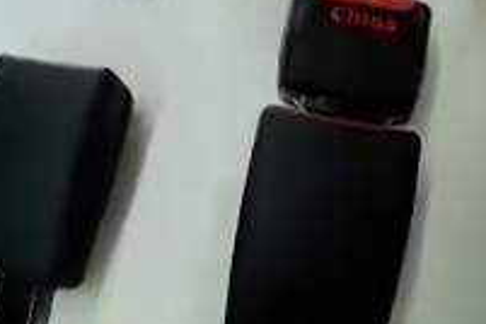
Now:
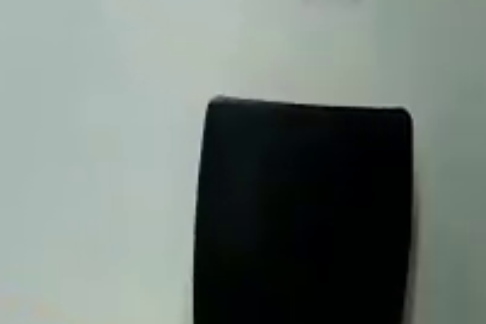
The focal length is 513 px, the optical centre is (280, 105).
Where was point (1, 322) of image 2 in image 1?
out of view
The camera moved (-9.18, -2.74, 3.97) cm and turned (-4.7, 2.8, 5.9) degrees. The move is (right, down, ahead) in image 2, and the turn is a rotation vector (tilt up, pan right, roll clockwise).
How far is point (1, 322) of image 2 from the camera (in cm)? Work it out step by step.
Same point in image 1: out of view, so can't triangulate
Depth by eye ≈ 12.7 cm
